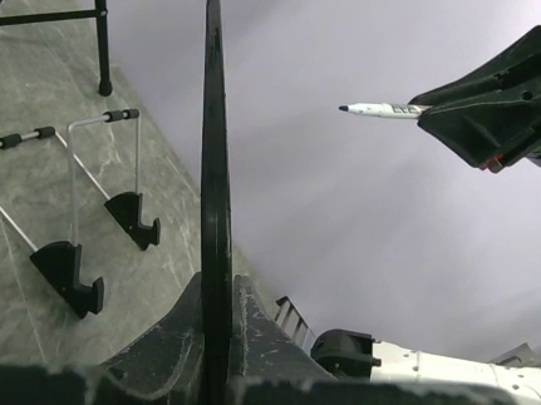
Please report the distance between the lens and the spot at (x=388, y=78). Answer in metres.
0.772m
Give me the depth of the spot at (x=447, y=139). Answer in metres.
0.382m
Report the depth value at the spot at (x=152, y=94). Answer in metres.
0.831m
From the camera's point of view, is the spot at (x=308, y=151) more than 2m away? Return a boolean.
false
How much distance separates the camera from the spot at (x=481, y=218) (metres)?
0.787m
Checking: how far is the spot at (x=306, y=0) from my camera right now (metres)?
0.773m
